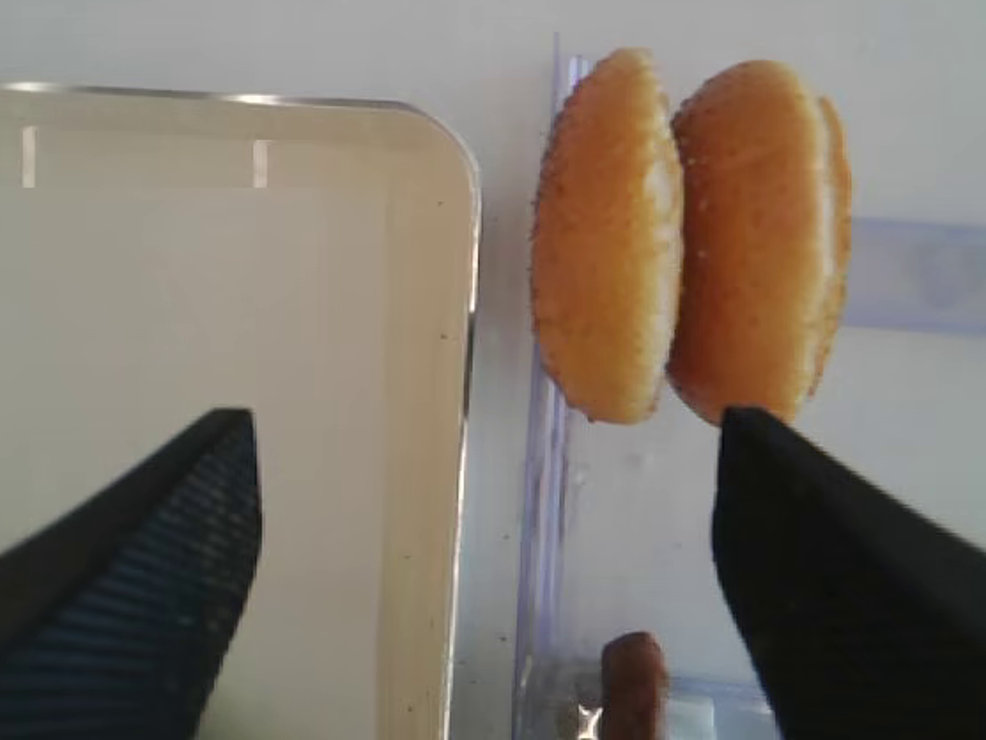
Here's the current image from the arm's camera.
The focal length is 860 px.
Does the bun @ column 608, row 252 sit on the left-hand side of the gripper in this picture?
nope
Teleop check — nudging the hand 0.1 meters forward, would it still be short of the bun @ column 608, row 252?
nope
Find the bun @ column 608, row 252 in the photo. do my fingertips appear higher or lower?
lower
